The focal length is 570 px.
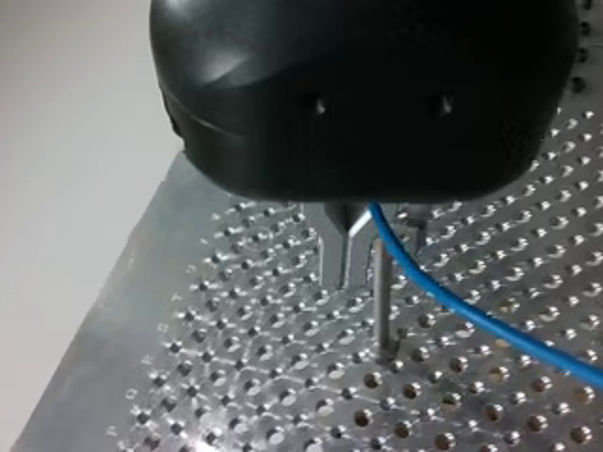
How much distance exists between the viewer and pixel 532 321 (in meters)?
0.301

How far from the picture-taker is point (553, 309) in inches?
11.92

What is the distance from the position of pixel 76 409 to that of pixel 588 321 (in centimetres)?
27.4

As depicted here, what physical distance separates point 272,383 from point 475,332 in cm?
11.1

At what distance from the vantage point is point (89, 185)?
0.425 m

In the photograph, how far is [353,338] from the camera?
30.9 centimetres

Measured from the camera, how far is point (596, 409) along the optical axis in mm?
272

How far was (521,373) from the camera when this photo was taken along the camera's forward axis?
0.287 metres

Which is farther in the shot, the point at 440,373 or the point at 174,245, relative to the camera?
the point at 174,245

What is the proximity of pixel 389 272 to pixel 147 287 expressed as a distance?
16.9 centimetres

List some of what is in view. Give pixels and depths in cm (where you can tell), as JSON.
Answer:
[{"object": "blue cable", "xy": [498, 330]}, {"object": "thin post", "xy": [381, 311], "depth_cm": 26.6}]

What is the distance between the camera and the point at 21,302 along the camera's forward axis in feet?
1.222

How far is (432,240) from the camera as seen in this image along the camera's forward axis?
0.337 meters

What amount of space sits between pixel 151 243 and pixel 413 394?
18.3 cm

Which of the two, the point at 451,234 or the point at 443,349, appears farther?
the point at 451,234

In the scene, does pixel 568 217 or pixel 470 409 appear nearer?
pixel 470 409

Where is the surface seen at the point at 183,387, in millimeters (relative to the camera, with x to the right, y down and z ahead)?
(-63, 87, 305)

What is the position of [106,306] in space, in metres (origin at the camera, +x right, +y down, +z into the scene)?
(-0.116, 0.048, 0.340)
